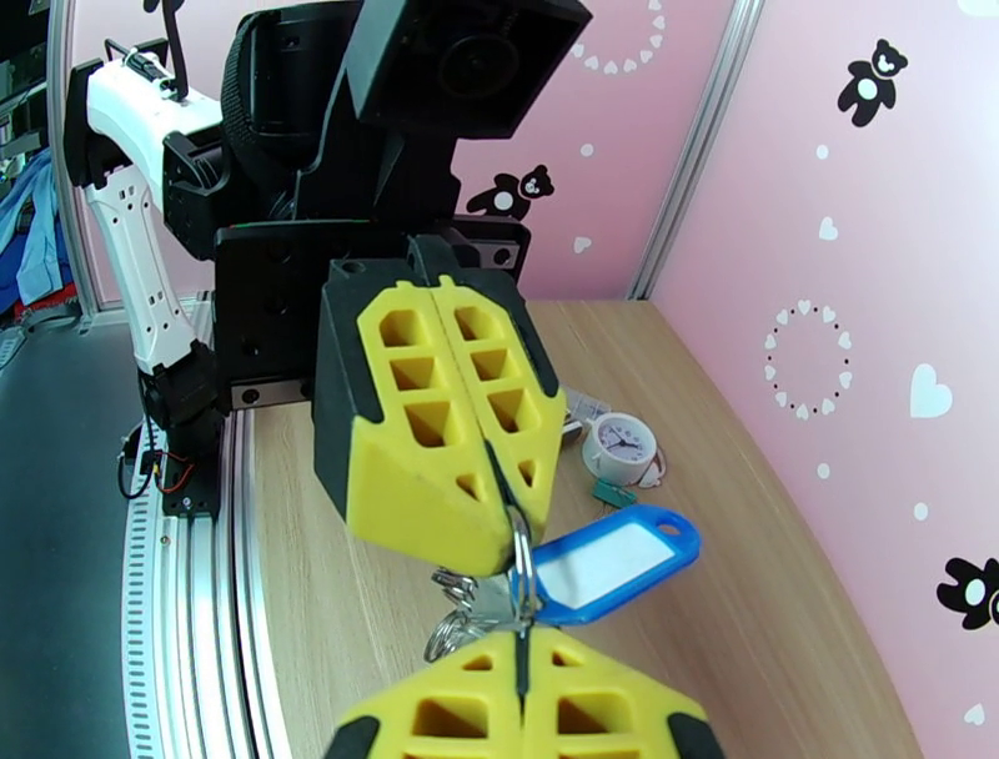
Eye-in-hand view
Does the white round clock-face charm have a width below 50 mm?

no

Okay, so there's the blue tag. Is the small teal clip closer to the camera than that, or farther?

farther

Okay, so there's the white round clock-face charm. Is the blue tag farther from the camera than that, or closer?

closer

